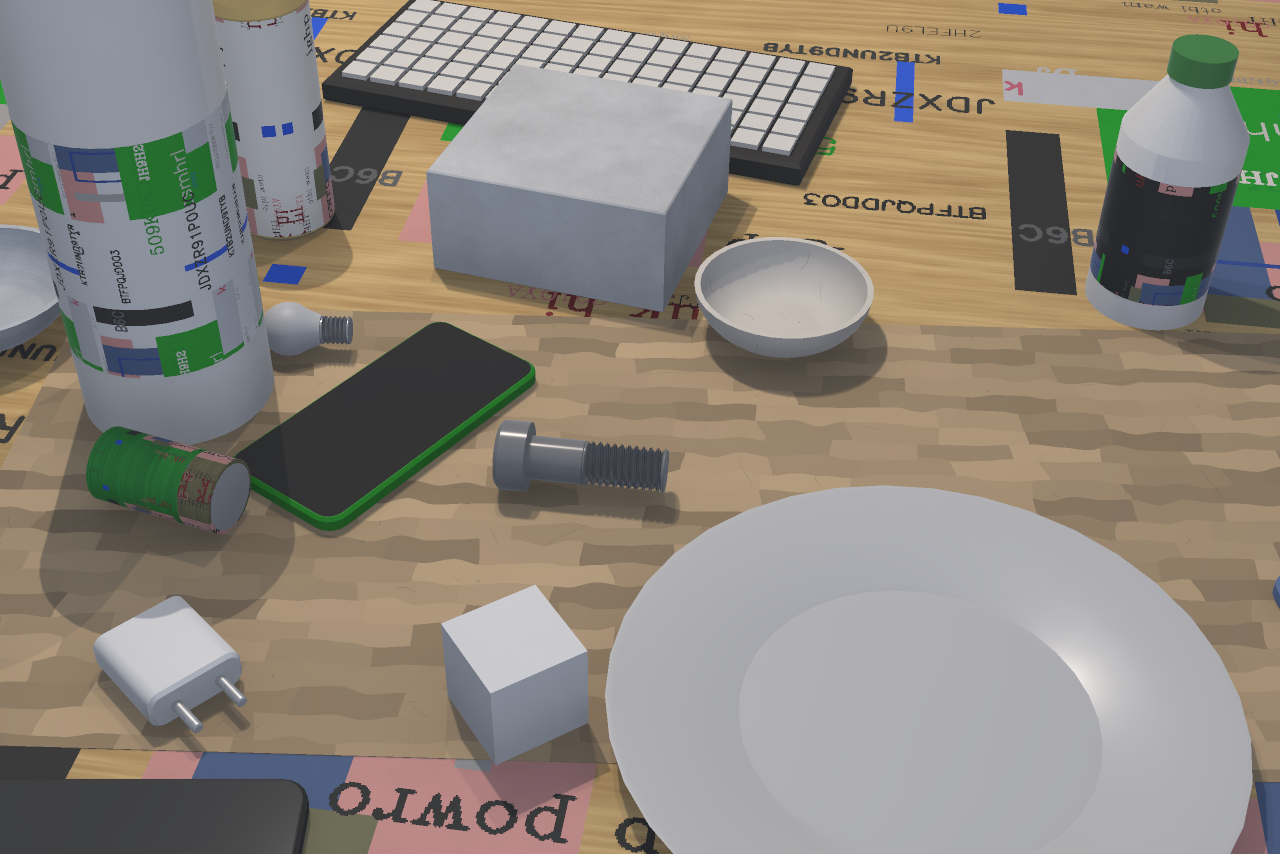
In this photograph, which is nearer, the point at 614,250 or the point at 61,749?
the point at 61,749

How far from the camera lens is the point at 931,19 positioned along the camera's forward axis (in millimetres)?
1103

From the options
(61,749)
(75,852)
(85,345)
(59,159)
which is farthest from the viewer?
(85,345)

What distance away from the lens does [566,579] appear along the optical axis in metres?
0.685

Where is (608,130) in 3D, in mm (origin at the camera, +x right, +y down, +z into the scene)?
(-17, -156, 860)

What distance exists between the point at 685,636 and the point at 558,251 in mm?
261

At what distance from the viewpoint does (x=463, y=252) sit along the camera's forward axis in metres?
0.851

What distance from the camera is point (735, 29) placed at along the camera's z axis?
3.568 ft

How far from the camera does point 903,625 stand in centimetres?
66.1

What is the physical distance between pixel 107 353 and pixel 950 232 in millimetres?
448

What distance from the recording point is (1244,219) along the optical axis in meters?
0.911

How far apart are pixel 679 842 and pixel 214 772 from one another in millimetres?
177

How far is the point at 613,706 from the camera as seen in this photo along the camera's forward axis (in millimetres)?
609

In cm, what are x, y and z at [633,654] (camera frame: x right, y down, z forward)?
(-0.3, 8.8, 63.1)

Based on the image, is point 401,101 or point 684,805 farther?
point 401,101

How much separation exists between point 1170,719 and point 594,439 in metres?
0.282

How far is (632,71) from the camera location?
1003 mm
